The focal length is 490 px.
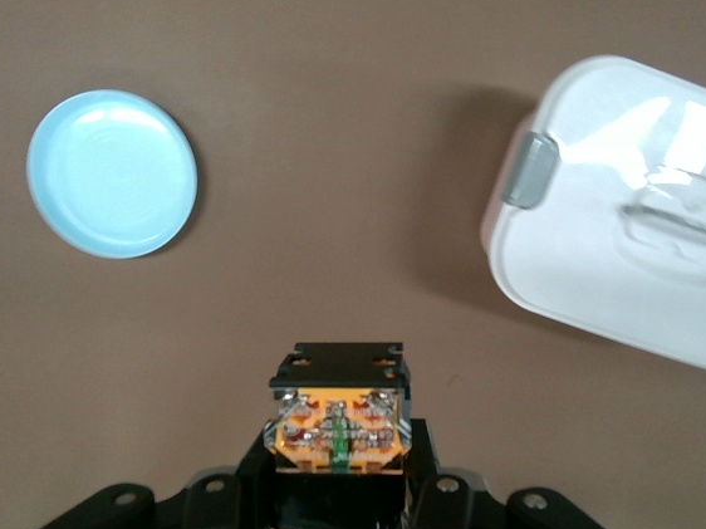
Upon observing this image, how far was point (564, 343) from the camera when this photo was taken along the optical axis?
0.617 metres

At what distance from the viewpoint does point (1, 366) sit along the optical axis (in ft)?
2.047

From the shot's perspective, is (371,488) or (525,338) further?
(525,338)

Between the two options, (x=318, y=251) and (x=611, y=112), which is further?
(x=318, y=251)

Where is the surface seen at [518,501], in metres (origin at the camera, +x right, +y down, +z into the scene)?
(0.037, 0.053, 0.106)

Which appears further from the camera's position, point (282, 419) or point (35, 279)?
point (35, 279)

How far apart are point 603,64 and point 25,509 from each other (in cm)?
85.9

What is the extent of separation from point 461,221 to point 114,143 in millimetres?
415

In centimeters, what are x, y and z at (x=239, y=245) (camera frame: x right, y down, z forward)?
(-13.7, -2.2, 59.6)

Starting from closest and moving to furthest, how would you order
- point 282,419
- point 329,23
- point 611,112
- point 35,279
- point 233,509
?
point 233,509
point 282,419
point 611,112
point 329,23
point 35,279

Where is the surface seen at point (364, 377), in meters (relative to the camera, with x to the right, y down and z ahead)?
(0.003, 0.029, 0.125)

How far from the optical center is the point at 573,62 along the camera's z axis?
55.7 cm

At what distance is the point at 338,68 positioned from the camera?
0.560 meters

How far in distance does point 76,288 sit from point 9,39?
283mm

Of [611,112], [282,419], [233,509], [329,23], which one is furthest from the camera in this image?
[329,23]

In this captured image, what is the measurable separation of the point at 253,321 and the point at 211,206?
0.485ft

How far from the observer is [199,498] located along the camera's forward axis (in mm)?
112

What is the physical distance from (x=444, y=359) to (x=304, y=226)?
0.245m

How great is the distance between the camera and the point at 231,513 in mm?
104

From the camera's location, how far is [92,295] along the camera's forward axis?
1.993ft

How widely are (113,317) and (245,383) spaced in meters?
0.182

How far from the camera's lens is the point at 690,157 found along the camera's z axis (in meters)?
0.426

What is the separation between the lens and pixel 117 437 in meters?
0.642
